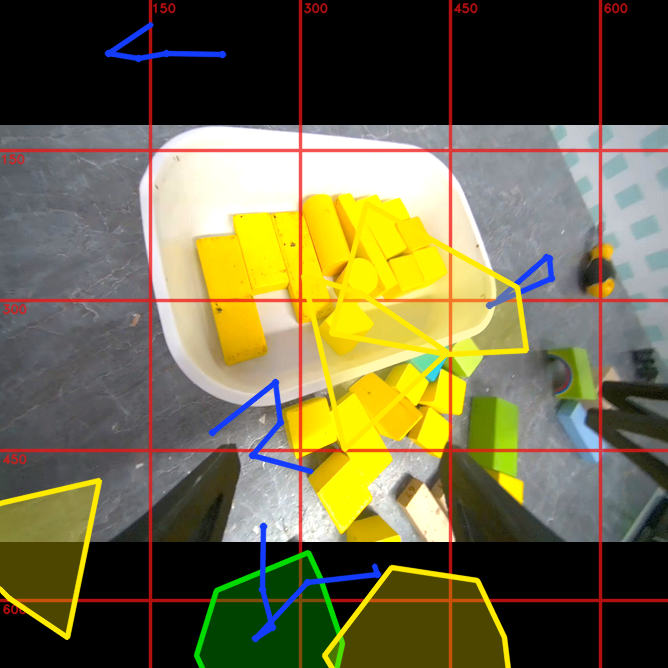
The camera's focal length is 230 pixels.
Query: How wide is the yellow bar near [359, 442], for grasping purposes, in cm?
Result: 3.0 centimetres.
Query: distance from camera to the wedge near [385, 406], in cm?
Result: 18.7 centimetres.
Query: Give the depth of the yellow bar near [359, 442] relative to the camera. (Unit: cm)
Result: 18.2 centimetres.
